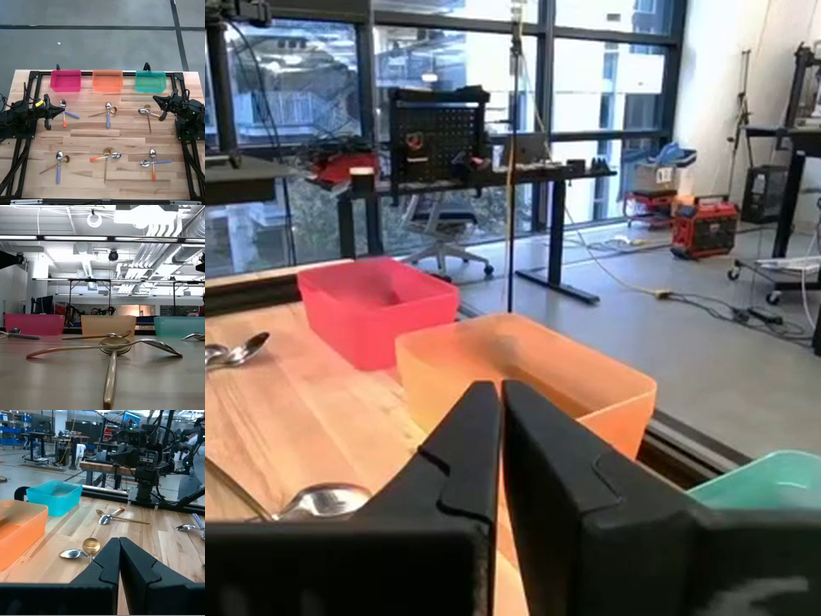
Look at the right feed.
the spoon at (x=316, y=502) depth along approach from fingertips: 204 millimetres
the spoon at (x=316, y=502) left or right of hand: left
